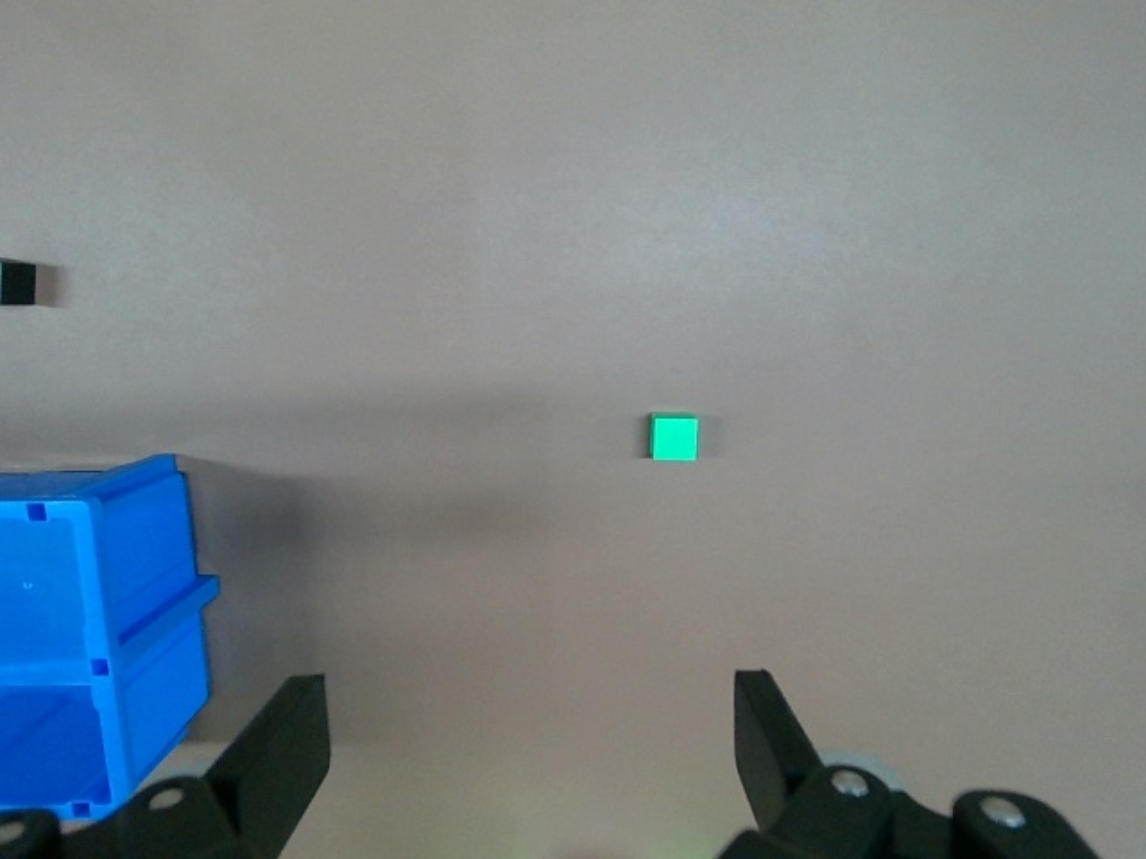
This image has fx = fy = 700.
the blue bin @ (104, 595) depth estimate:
48.7 cm.
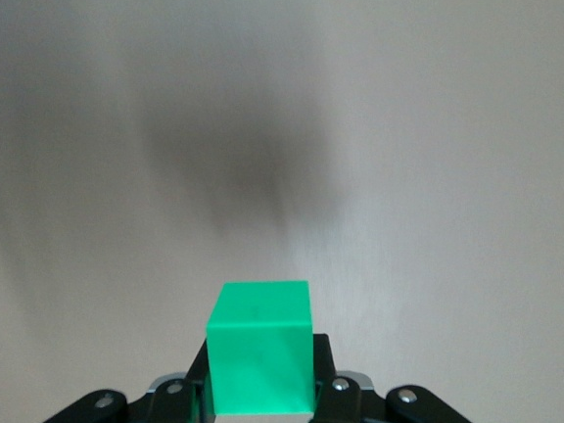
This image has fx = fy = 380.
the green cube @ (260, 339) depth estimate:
12.3 cm.
